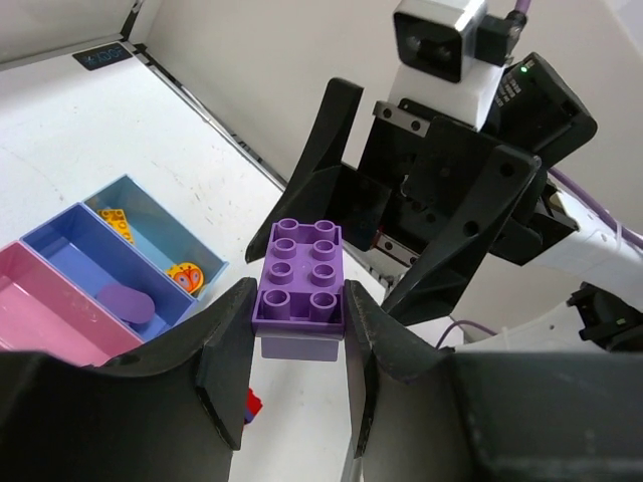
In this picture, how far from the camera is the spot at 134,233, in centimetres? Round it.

Roughly 52 centimetres

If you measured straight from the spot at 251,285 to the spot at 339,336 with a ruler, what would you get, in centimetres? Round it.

Roughly 3 centimetres

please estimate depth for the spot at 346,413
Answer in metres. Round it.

Roughly 0.61 metres

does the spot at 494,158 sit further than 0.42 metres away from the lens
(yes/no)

No

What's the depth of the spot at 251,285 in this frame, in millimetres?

Roughly 137 millimetres

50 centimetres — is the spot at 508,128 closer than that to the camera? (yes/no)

Yes

